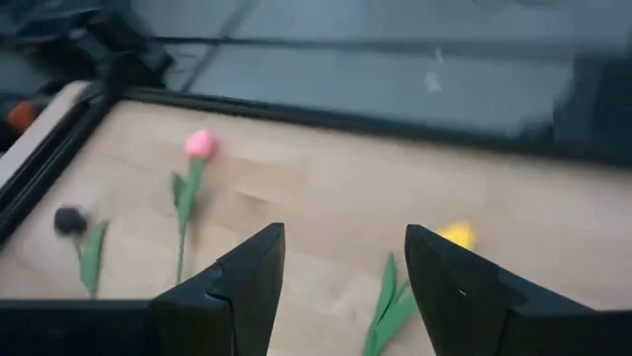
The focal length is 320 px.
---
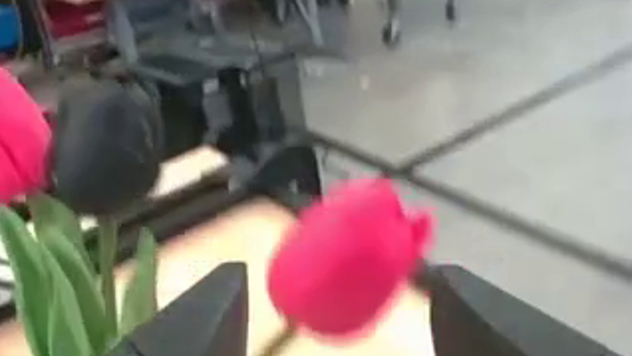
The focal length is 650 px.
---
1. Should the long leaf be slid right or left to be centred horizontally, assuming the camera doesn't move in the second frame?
Right
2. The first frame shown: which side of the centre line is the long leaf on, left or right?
Left
